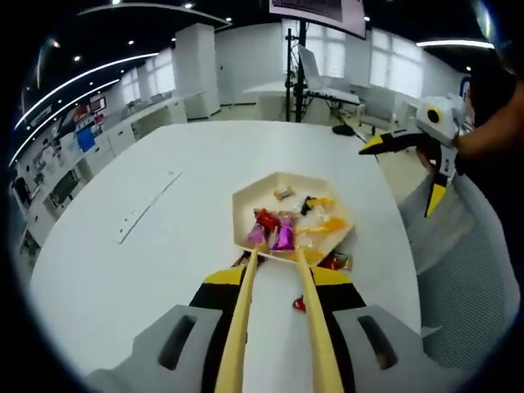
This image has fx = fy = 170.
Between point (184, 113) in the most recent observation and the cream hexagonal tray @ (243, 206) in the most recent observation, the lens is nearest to the cream hexagonal tray @ (243, 206) in the most recent observation.
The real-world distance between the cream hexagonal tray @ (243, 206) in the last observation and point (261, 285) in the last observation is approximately 0.16m.
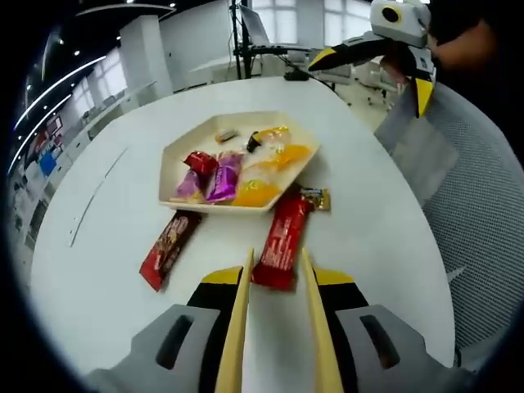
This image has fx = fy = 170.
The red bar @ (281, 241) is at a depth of 0.14m.
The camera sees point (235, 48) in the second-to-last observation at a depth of 3.35m.
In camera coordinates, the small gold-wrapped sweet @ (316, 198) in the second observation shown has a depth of 0.18m.
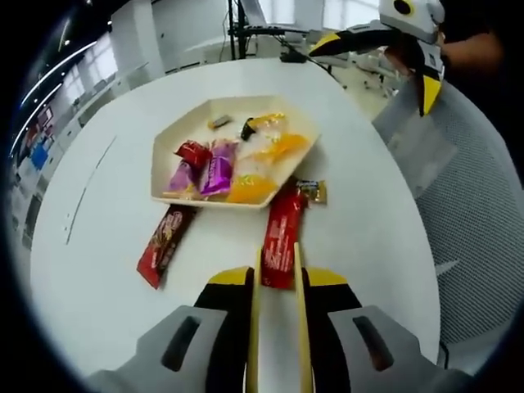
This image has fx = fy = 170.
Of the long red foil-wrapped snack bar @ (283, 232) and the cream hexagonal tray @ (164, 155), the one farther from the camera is the cream hexagonal tray.
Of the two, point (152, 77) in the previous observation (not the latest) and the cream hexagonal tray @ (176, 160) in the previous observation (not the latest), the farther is point (152, 77) in the previous observation (not the latest).
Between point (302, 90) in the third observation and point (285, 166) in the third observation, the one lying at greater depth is point (302, 90) in the third observation.
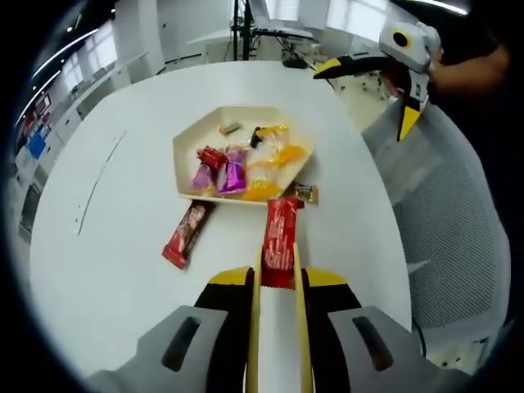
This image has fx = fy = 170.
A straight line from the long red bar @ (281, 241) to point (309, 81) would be 0.51m long.
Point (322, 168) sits 0.26m from the camera.
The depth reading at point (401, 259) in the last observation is 0.19m.
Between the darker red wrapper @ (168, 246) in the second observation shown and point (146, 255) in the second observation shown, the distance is 0.04m.
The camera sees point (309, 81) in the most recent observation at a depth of 0.45m.
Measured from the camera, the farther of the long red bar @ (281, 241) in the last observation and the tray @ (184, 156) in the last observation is the tray.
